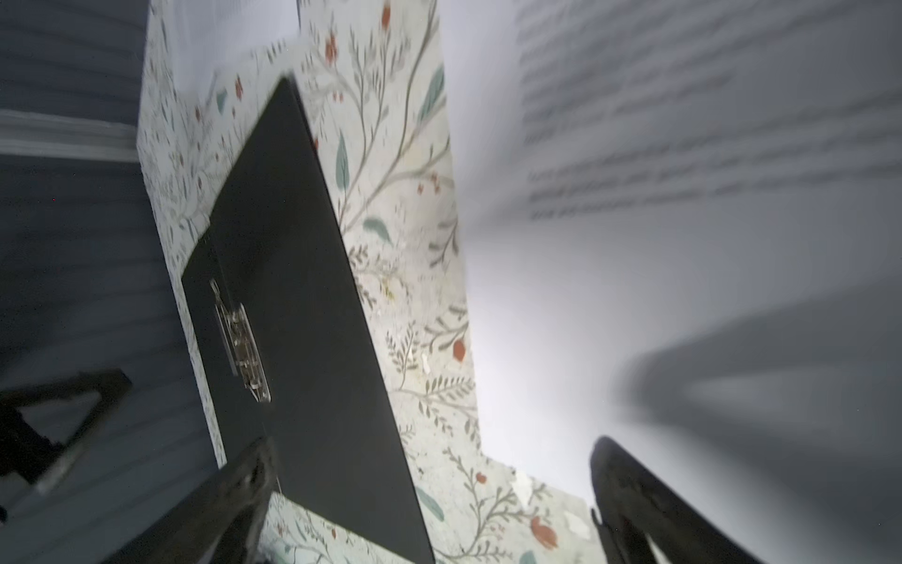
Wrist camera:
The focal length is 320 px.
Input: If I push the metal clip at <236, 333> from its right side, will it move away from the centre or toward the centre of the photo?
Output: Away from the centre
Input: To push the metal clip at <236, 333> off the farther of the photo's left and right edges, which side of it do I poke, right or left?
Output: Left
